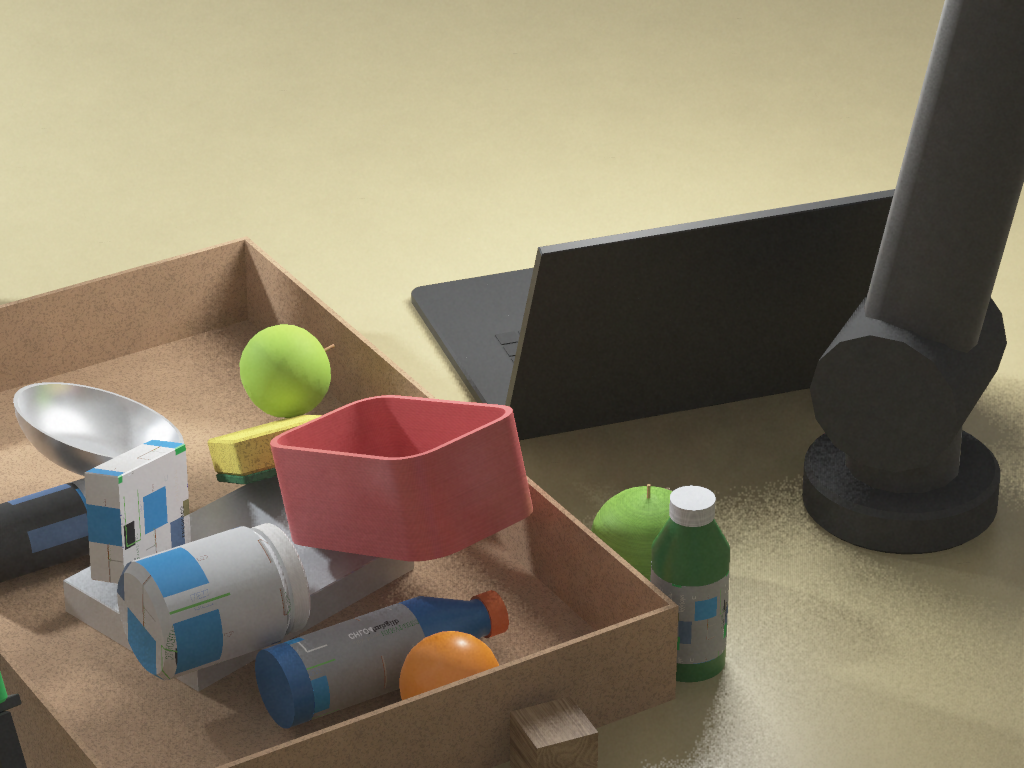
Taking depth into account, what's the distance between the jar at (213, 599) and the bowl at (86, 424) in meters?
About 0.3 meters.
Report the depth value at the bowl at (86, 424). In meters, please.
It's about 2.4 meters away.
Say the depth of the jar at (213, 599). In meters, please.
About 2.2 meters.
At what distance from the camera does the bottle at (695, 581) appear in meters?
About 2.2 meters.
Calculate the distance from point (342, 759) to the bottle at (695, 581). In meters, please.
0.3 meters or so.
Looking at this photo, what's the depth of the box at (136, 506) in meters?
The depth is 2.3 meters.
